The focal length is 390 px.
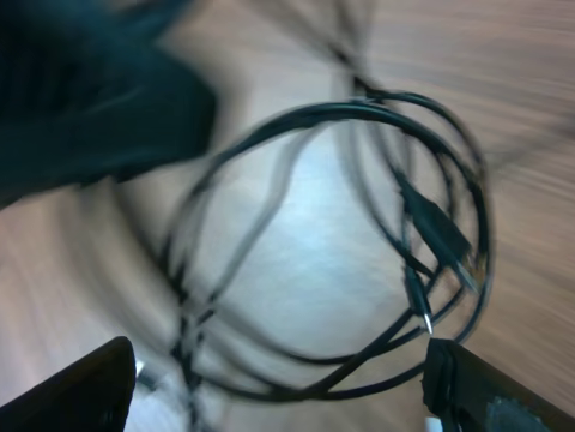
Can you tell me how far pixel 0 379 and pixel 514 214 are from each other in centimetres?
48.2

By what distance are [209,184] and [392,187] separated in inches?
6.74

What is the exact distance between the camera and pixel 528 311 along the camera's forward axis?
21.5 centimetres

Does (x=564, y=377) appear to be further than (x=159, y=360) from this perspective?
No

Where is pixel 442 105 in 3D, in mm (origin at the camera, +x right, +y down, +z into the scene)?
(116, -83, 290)

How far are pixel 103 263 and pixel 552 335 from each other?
1.218ft

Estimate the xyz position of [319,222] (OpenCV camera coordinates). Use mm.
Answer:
(24, 5, 296)

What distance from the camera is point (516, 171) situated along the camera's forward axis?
24.8 centimetres

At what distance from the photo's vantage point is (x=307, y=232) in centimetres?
29.7

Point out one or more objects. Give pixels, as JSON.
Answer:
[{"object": "jack plug", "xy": [434, 228]}]

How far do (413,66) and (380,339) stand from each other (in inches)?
8.50

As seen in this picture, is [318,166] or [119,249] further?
[119,249]

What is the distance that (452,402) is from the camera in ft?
0.28

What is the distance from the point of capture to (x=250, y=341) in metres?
0.28

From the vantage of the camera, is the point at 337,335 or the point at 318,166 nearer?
the point at 337,335

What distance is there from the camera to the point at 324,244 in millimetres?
287

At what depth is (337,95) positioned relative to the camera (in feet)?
1.11

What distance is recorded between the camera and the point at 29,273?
43.4 centimetres
